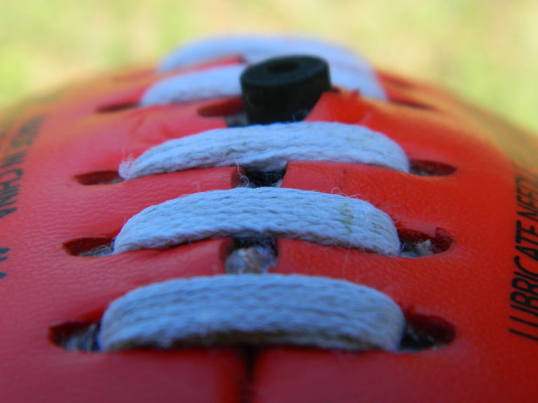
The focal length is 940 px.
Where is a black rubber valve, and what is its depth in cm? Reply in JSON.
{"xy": [283, 88], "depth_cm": 12.1}
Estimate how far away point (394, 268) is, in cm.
10.2
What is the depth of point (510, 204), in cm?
11.6
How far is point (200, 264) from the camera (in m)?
0.099
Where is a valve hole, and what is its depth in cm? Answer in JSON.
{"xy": [283, 66], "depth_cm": 12.8}
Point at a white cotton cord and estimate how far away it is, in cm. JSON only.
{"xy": [252, 315], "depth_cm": 9.3}
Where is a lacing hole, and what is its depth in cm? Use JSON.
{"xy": [426, 332], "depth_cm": 9.8}
